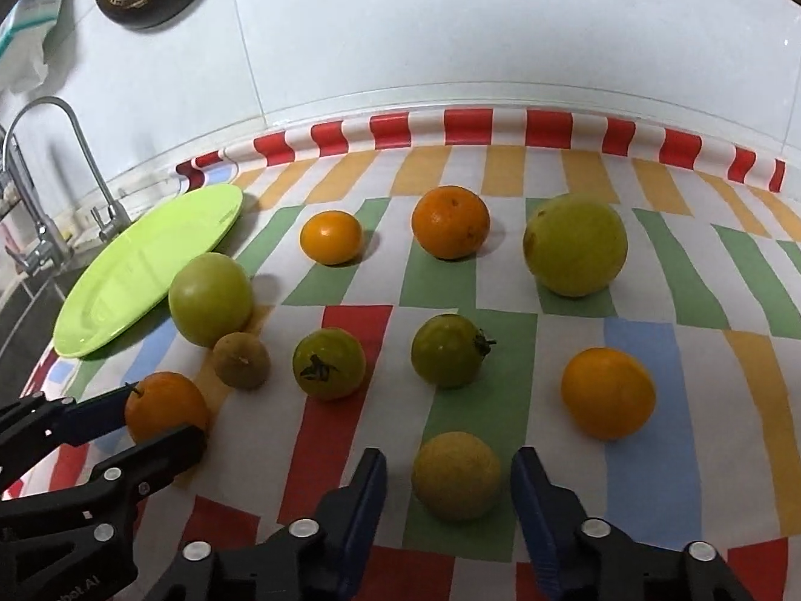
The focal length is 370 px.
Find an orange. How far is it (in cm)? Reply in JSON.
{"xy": [451, 220], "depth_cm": 18.0}
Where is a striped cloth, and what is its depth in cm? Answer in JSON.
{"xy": [751, 266], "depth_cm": 18.9}
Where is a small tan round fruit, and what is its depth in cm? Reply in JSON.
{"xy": [239, 357], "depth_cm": 14.4}
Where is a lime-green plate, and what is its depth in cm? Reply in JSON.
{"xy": [132, 274], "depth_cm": 24.1}
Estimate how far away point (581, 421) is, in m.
0.124
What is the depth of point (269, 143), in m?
0.319
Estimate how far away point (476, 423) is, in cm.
14.0
